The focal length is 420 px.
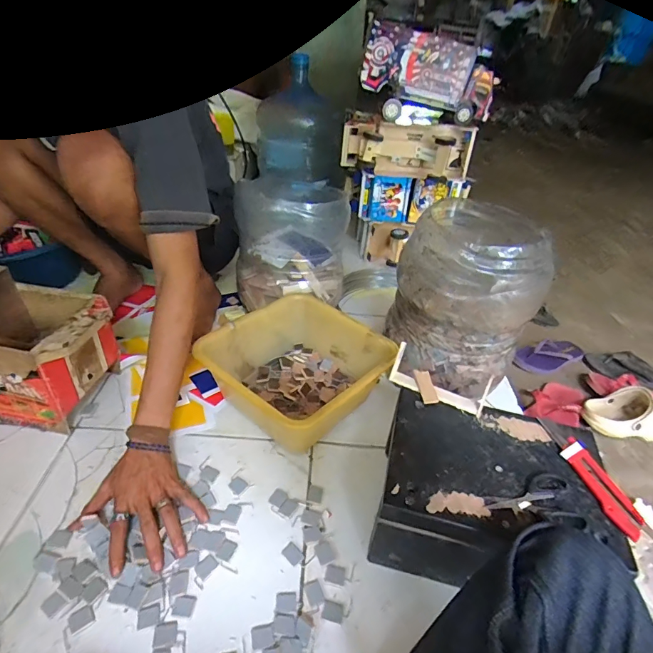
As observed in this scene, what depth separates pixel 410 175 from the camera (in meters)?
1.119

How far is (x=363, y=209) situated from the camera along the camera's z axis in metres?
1.183

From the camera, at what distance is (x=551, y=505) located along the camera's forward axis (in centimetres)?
50.3

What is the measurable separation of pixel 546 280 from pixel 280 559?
547 millimetres

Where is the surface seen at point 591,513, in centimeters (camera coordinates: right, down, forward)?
(31.3, 22.1, 49.8)

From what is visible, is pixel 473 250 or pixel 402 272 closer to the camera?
pixel 473 250

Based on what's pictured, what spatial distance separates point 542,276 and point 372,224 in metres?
0.631

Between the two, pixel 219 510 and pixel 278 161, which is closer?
pixel 219 510

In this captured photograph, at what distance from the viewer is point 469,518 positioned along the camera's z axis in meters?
0.477

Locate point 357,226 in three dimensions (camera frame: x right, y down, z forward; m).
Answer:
(0.096, -0.310, 1.301)

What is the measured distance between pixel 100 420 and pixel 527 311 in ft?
2.358

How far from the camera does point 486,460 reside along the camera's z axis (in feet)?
1.803

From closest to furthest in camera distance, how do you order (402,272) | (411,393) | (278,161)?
(411,393), (402,272), (278,161)

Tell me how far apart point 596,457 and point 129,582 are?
2.017 ft

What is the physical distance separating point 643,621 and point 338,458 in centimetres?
41.4

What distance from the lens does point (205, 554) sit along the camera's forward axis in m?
0.553

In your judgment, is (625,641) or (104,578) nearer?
(625,641)

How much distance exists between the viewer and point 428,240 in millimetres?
638

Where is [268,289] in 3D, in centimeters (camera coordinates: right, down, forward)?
(-12.2, -7.8, 88.7)

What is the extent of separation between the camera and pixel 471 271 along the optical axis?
60.6 cm

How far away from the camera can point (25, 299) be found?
732 mm

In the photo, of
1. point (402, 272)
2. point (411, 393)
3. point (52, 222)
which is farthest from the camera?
point (52, 222)

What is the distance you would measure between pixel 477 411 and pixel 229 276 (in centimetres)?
70.5
